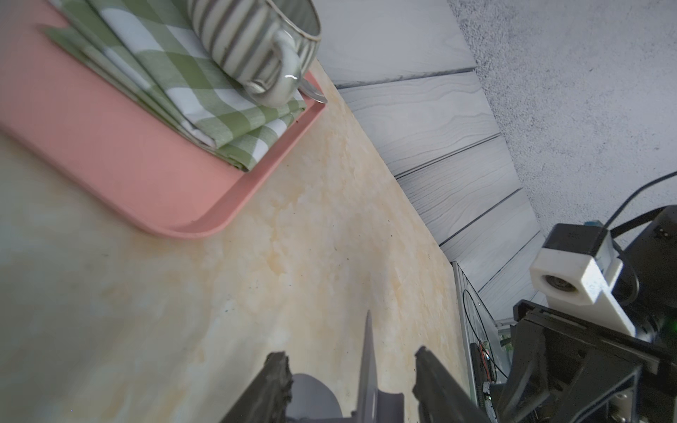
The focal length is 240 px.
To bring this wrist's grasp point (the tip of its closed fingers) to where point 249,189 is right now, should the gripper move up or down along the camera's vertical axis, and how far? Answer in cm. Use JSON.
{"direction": "up", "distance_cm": 7.5}

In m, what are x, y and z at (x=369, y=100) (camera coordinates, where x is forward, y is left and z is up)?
(0.467, -0.046, 0.229)

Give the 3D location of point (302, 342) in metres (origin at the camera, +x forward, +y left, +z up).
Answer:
(0.184, 0.034, -0.086)

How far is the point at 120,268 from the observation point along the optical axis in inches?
4.57

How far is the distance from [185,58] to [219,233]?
0.120 metres

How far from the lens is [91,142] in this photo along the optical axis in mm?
120

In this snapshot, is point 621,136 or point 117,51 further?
point 621,136

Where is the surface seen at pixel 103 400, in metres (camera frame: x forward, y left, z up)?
(0.098, 0.101, -0.068)

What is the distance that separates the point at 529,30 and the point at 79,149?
1.798ft

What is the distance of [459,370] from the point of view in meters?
0.417

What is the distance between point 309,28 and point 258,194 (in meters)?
0.140

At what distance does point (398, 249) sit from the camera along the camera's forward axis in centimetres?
39.5

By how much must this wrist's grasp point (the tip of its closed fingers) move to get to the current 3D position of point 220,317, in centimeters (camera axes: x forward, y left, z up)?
(4.9, 7.7, -0.3)

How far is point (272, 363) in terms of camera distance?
8.3 cm

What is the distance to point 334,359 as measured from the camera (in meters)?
0.203

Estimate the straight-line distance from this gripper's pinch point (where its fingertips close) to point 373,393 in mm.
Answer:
22

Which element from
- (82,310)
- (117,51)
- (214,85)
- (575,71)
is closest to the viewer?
(82,310)

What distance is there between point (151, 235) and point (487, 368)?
0.589 m

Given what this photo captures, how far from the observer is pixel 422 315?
37.8 cm

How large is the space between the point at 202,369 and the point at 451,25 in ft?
1.702

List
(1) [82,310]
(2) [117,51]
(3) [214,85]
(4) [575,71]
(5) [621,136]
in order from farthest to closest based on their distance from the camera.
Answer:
(5) [621,136] → (4) [575,71] → (3) [214,85] → (2) [117,51] → (1) [82,310]

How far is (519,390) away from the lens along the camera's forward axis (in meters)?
0.179

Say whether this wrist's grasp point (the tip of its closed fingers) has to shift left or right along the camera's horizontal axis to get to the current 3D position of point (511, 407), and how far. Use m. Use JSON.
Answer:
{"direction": "right", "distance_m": 0.122}

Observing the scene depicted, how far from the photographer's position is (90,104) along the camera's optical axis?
0.125 m

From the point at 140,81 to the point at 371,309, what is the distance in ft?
0.863

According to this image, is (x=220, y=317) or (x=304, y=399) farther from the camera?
(x=304, y=399)

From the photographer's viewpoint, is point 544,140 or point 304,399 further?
point 544,140
